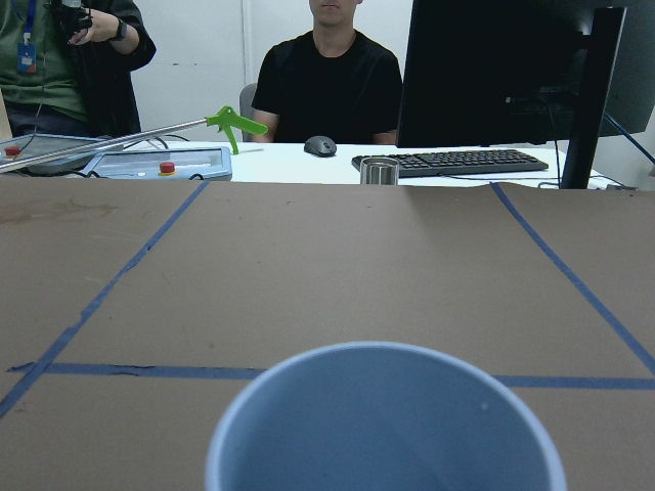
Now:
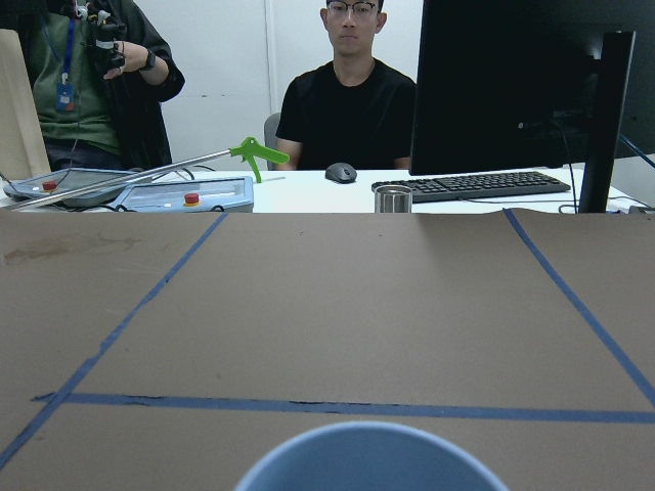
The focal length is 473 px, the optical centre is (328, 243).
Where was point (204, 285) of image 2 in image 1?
[188, 254]
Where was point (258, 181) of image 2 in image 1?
[235, 152]
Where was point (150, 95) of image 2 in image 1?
[120, 63]
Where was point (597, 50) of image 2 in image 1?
[586, 26]
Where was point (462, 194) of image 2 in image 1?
[443, 170]
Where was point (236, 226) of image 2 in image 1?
[220, 194]
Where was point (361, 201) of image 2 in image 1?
[342, 174]
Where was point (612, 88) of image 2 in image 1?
[601, 64]
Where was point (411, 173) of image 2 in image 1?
[398, 145]
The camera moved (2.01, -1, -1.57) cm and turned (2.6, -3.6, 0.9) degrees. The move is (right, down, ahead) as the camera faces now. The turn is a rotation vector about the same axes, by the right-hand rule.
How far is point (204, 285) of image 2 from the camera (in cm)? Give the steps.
Same point in image 1: (188, 254)
Lens distortion: small
Corrected for the turn = (188, 254) rotated by (-2.6, 3.6, -0.9) degrees = (220, 277)
Shift in x = 220 - 204 = 16 px
Pixels from centre = 220 - 328 = -108 px
Depth = (focal length * move right - pixels from centre * move ahead) / shift = (473 * 2.01 - (-108) * (-1.57)) / 16 = (950.73 - 169.56) / 16 = 781.17 / 16 = 48.8 cm
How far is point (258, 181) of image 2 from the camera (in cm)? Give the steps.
Same point in image 1: (235, 152)
Lens distortion: small
Corrected for the turn = (235, 152) rotated by (-2.6, 3.6, -0.9) degrees = (265, 176)
Shift in x = 265 - 258 = 7 px, too small to triangulate
Estimated depth ≈ 125.1 cm
